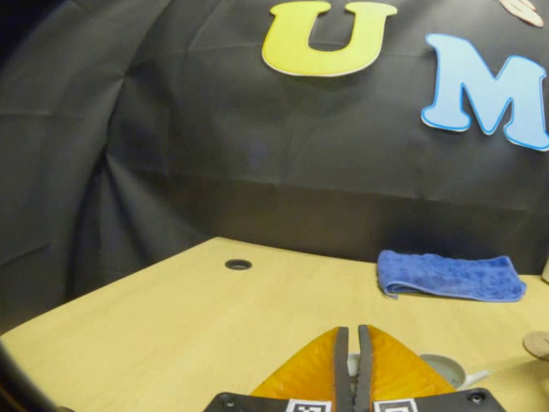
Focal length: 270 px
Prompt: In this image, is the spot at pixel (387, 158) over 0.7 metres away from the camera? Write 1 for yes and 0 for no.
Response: 0

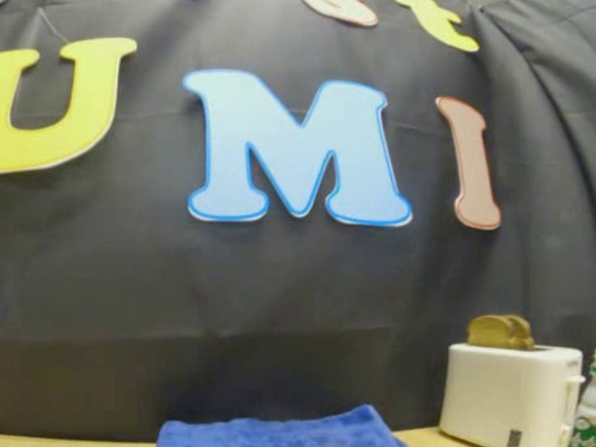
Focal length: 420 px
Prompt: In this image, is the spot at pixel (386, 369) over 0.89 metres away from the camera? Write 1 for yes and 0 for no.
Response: 0

